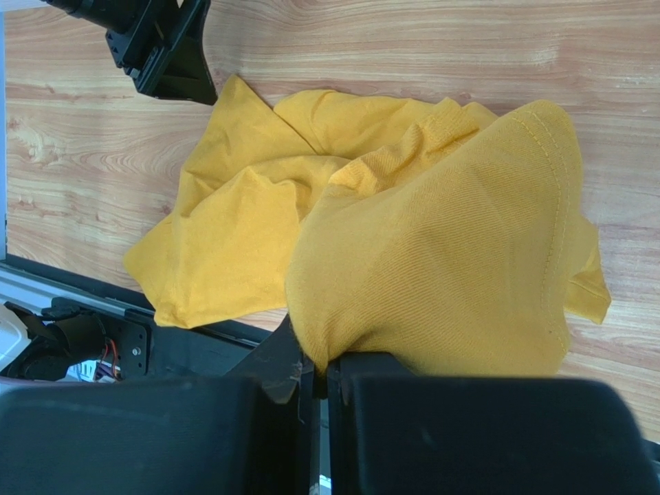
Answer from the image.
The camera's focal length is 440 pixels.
(1) Depth check: is pixel [179, 138] in front of pixel [346, 45] from the camera's point of view? Answer yes or no.
Solution: no
(2) Let me know the depth of pixel [66, 360]. [cm]
Solution: 53.7
(3) How far off is pixel [262, 86] from whoever took this picture, in cm?
Solution: 47.3
(4) If you measured straight from pixel [179, 138] to pixel [350, 323] with a ruler, what would you get, in cm?
Solution: 49.3
(5) Of pixel [186, 387] and pixel [228, 324], which is a longer way from the camera?
Solution: pixel [228, 324]
